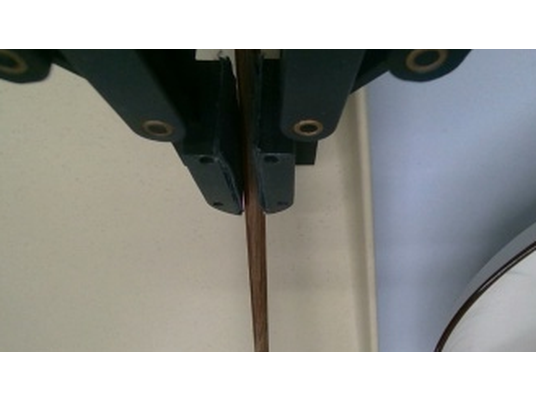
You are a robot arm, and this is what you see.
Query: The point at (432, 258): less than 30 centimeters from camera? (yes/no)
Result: Yes.
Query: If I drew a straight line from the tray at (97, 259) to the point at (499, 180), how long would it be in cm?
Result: 16.1 centimeters.
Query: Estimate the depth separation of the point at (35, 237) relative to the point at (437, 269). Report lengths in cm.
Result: 3.2 centimeters.
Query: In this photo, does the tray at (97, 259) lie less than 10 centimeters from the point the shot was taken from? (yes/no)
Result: No.
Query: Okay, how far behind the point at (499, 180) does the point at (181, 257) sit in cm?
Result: 4.2 centimeters.
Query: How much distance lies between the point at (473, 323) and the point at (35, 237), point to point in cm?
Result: 18.4 centimeters.
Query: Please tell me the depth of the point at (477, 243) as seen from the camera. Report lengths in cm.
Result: 12.0 centimeters.
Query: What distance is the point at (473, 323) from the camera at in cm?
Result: 12.5 centimeters.
